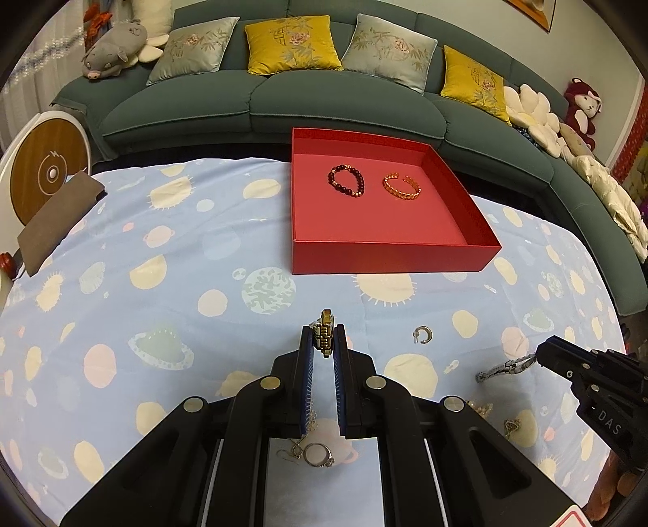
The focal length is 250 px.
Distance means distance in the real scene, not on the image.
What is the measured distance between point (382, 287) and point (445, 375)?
109mm

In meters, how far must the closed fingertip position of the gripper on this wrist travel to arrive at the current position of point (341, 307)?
0.103

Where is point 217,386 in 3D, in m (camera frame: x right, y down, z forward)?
(-0.088, 0.093, 0.177)

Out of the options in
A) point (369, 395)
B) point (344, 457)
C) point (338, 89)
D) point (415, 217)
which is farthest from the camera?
point (338, 89)

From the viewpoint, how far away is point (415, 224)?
31.5 cm

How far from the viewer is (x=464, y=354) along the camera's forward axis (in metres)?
0.217

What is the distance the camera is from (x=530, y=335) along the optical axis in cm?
23.5

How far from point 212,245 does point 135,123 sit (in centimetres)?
90.5

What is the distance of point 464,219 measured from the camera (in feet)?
1.026

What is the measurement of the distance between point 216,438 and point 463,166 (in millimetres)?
1115

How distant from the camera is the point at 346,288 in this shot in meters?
0.244

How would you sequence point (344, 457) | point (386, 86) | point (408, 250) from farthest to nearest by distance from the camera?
point (386, 86)
point (408, 250)
point (344, 457)

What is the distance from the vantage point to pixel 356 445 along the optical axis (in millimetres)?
163

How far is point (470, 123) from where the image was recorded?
0.752 m

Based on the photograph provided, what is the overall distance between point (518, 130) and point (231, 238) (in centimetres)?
147.3

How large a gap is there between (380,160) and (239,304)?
333 millimetres

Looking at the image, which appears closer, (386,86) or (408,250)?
(408,250)

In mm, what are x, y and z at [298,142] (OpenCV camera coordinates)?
(-43, -205, 358)

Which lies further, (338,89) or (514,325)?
(338,89)

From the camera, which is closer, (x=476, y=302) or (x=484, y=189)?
(x=476, y=302)

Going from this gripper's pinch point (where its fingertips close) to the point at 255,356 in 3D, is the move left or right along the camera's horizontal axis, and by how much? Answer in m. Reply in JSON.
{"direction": "left", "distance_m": 0.058}

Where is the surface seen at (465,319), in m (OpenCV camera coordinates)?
(0.152, 0.051, 0.240)

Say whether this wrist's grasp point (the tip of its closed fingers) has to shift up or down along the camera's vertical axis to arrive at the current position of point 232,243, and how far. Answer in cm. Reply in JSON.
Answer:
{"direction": "up", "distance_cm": 6.6}

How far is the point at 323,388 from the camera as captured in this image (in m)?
0.189

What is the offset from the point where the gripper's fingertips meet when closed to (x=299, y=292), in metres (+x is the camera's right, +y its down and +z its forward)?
(-0.025, -0.016, 0.107)

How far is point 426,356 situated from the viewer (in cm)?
21.3

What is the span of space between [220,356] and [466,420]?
0.630ft
